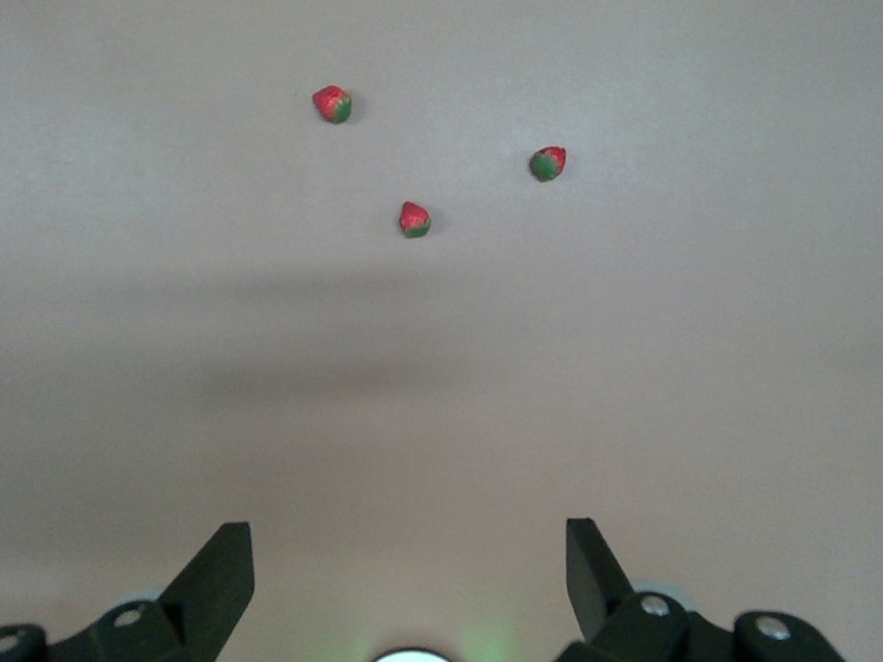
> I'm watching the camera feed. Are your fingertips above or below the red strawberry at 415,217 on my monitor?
The fingertips appear below the red strawberry at 415,217 in the shot.
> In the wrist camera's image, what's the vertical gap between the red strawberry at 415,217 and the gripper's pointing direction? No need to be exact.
Moving 131 mm up aligns it.
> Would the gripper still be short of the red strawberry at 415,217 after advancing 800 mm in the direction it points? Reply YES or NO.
NO
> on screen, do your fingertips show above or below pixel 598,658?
The fingertips appear above pixel 598,658 in the picture.
